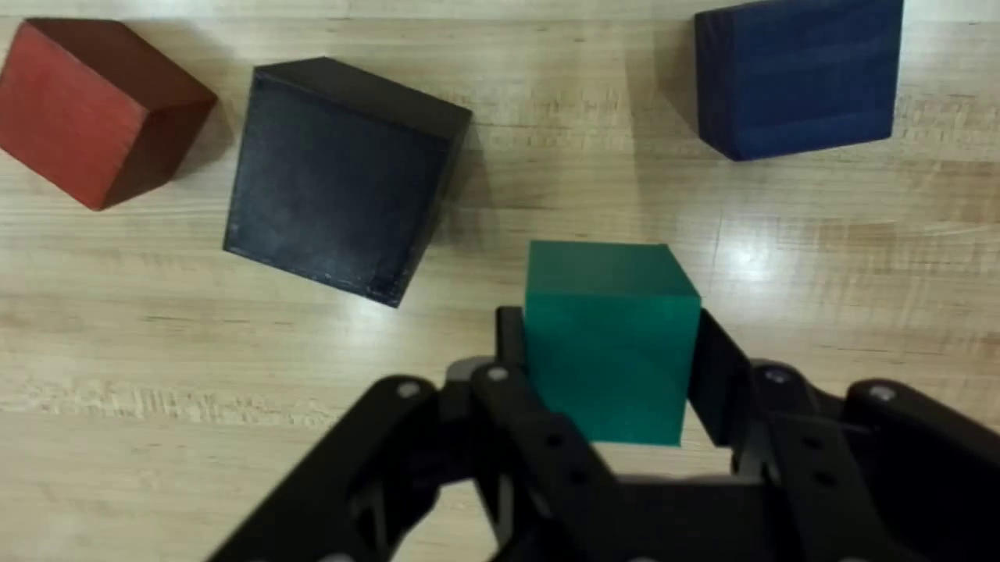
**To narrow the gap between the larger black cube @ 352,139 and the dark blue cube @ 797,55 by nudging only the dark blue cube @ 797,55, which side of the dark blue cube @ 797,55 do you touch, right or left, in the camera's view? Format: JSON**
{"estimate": "right"}

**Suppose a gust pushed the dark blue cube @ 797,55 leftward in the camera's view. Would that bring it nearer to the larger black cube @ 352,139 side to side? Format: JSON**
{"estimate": "yes"}

